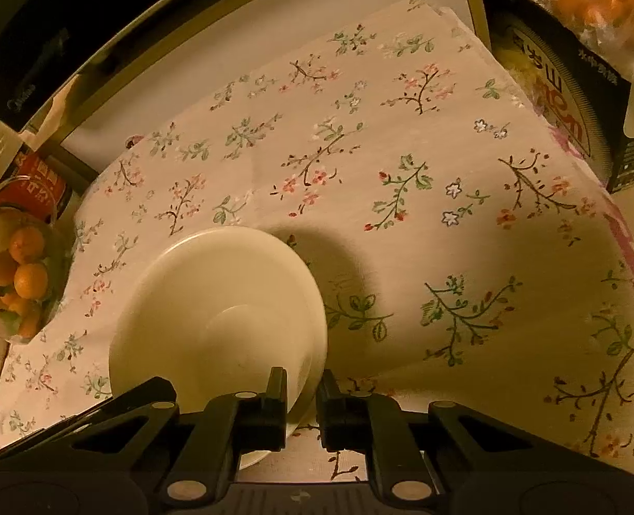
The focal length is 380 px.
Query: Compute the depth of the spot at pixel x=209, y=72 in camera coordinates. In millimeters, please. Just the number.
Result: 348
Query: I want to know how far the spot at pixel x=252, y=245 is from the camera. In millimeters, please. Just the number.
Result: 172
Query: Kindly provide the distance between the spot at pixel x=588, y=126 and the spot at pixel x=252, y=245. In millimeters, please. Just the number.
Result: 502
